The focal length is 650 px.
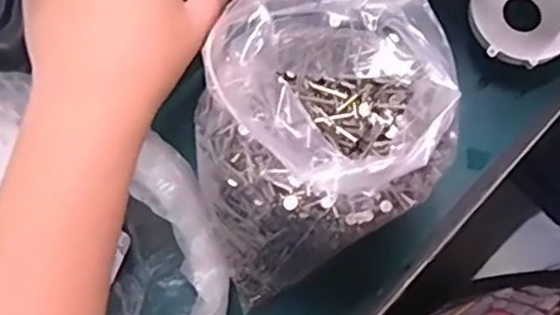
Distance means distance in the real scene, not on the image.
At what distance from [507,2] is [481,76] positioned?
0.046 m

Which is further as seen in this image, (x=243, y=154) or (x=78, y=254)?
(x=243, y=154)

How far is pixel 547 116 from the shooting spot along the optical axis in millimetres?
395

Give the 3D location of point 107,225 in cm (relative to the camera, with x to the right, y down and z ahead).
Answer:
(-6.9, 2.7, 26.4)

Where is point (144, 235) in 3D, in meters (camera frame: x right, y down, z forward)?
(-0.077, 0.045, 0.378)

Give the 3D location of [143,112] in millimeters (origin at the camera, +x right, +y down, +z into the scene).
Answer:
(-58, -19, 281)

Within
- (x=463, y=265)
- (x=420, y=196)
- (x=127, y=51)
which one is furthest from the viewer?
(x=463, y=265)

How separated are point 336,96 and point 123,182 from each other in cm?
11.0

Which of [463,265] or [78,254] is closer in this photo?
[78,254]

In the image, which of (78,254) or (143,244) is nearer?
(78,254)

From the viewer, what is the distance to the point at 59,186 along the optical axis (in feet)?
0.846

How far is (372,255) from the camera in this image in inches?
14.67

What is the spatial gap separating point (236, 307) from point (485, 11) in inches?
8.83

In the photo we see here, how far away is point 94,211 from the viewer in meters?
0.262

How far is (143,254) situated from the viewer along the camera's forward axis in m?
0.376

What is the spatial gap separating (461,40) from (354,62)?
0.112 m

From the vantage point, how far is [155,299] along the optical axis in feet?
1.218

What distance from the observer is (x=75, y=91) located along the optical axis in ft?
0.884

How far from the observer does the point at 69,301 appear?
246mm

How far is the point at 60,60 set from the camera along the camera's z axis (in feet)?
0.891

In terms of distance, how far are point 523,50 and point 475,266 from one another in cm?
20.8

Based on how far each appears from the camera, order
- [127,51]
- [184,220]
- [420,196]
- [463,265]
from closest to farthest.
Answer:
[127,51] < [420,196] < [184,220] < [463,265]

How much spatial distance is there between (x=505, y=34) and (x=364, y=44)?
109mm
